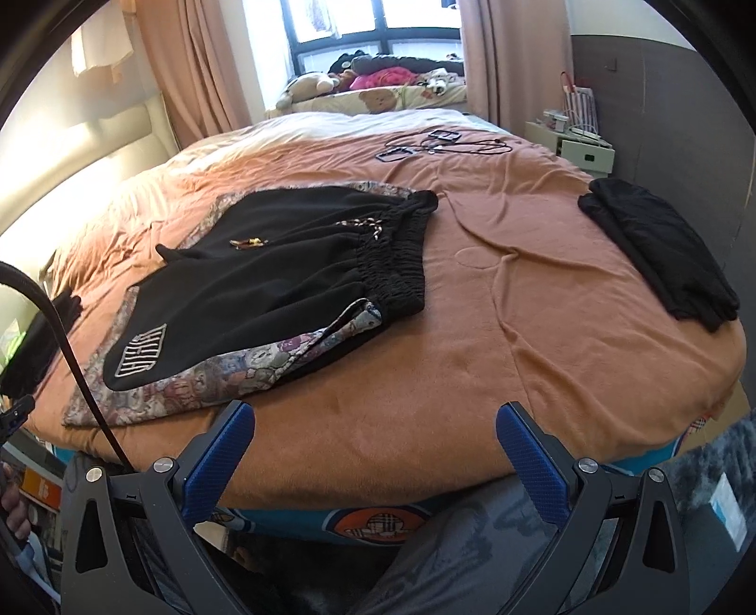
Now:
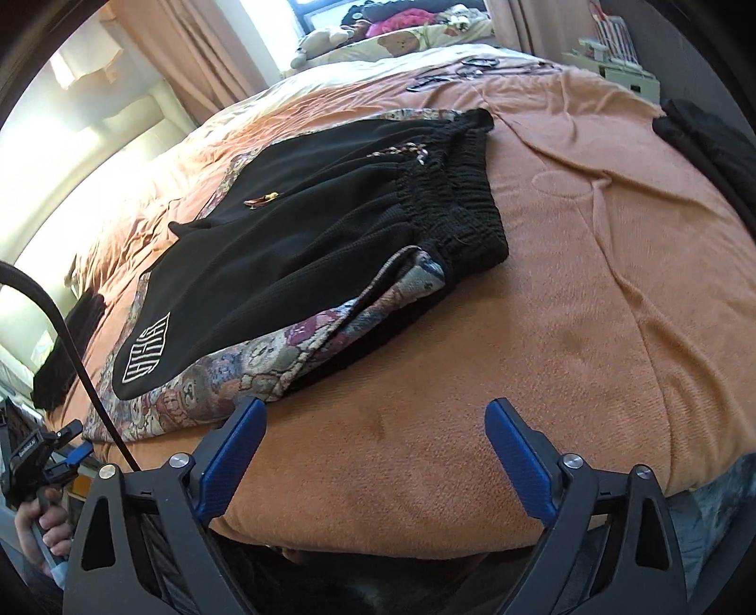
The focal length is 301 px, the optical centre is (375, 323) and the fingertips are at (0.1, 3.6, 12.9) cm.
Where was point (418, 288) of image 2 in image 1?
[365, 324]
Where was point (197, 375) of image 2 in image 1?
[208, 368]
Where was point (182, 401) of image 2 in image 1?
[193, 387]
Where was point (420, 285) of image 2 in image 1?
[366, 322]
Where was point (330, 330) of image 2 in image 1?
[310, 344]
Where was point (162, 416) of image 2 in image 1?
[168, 400]
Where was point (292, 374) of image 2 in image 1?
[283, 370]
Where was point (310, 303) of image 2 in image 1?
[294, 328]
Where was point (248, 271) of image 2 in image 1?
[240, 301]
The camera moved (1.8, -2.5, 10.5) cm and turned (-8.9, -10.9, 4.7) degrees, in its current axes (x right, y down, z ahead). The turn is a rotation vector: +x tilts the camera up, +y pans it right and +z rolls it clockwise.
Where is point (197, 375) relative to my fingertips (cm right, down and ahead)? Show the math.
Match in image 1: (208, 368)
Lens distortion: noticeable, but triangulation still works here
Corrected for the turn = (208, 368) rotated by (8.9, 10.9, -4.7) degrees = (280, 329)
Disparity in x = 280 - 197 = 83 px
Pixels from centre = 280 - 375 = -95 px
Depth = (focal length * move right - pixels from centre * move ahead) / disparity = (301 * 1.8 - (-95) * 10.5) / 83 = (541.8 - (-997.5)) / 83 = 1539.3 / 83 = 18.5 cm
Right of the camera: about -12.6 cm
Down from the camera: about 3.8 cm
Offset = (right, down, depth) - fingertips = (-12.6, 3.8, 18.5) - (0.1, 3.6, 12.9) = (-12.7, 0.2, 5.6) cm
Is that point where the fingertips would close? no
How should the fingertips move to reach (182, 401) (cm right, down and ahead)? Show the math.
Match in image 1: (193, 387)
Lens distortion: noticeable, but triangulation still works here
Corrected for the turn = (193, 387) rotated by (8.9, 10.9, -4.7) degrees = (270, 347)
Disparity in x = 270 - 182 = 88 px
Pixels from centre = 270 - 375 = -105 px
Depth = (focal length * move right - pixels from centre * move ahead) / disparity = (301 * 1.8 - (-105) * 10.5) / 88 = (541.8 - (-1102.5)) / 88 = 1644.3 / 88 = 18.7 cm
Right of the camera: about -14.6 cm
Down from the camera: about 5.8 cm
Offset = (right, down, depth) - fingertips = (-14.6, 5.8, 18.7) - (0.1, 3.6, 12.9) = (-14.7, 2.2, 5.8) cm
Is that point where the fingertips would close? no
